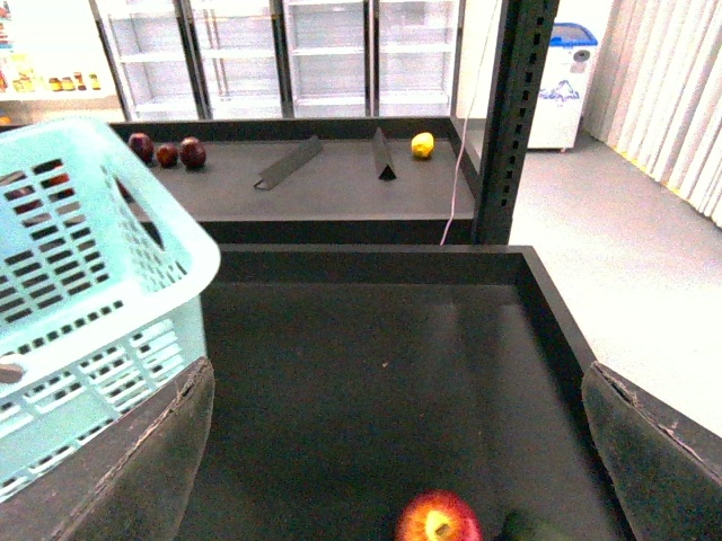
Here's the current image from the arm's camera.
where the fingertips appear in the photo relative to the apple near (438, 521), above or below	Above.
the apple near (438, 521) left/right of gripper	Right.
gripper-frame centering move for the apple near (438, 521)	61mm right, 322mm down.
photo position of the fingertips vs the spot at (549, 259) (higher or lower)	Lower.
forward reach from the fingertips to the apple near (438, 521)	161mm.
